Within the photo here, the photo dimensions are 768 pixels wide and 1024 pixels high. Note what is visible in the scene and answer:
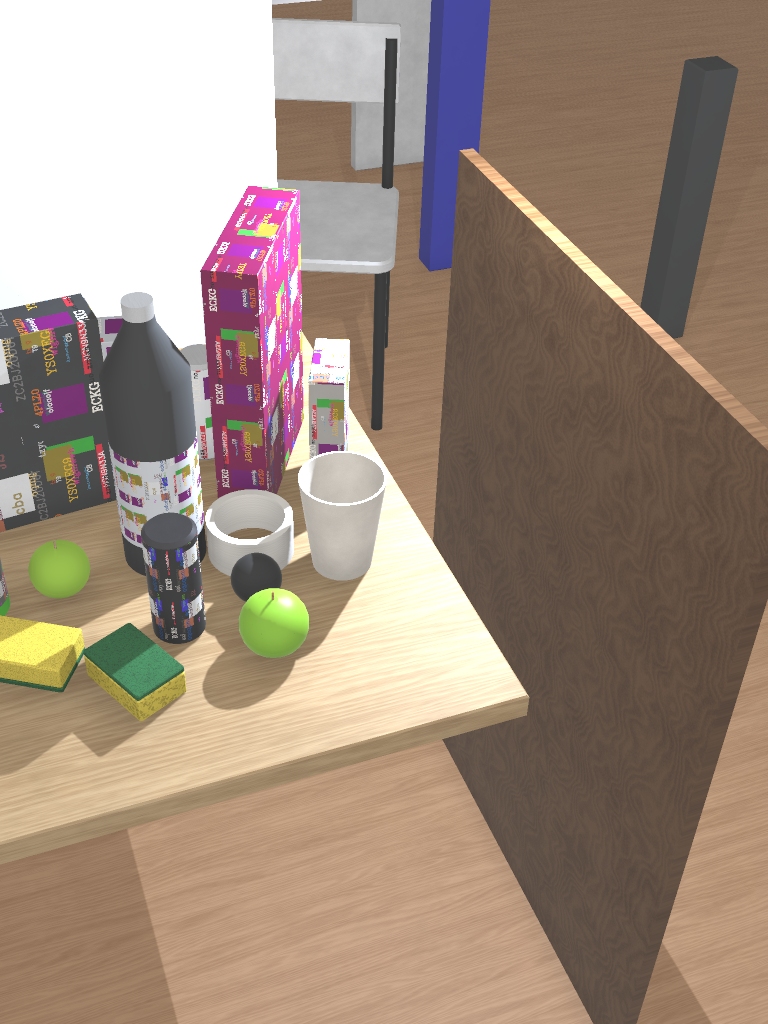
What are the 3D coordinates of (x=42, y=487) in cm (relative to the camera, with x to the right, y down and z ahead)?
(-37.5, -2.7, 134.5)

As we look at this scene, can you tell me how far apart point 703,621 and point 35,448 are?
29.00 inches

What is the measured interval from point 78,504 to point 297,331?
32.0 centimetres

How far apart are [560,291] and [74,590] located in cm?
65.8

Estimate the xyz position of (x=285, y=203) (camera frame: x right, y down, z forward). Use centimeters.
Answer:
(-10.6, -33.1, 131.5)

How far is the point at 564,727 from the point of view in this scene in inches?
67.51

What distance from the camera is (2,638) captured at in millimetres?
1185

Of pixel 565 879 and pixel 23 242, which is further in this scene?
pixel 565 879

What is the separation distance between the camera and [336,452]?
4.243 feet

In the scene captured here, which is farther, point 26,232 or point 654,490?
point 26,232

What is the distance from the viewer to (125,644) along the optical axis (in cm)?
117.9

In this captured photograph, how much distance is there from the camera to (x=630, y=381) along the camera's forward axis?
1341 millimetres

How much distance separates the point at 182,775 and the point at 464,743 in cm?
110.7

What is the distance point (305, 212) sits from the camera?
9.536 ft

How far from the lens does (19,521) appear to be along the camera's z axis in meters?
1.357

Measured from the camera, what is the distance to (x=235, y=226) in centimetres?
127.1
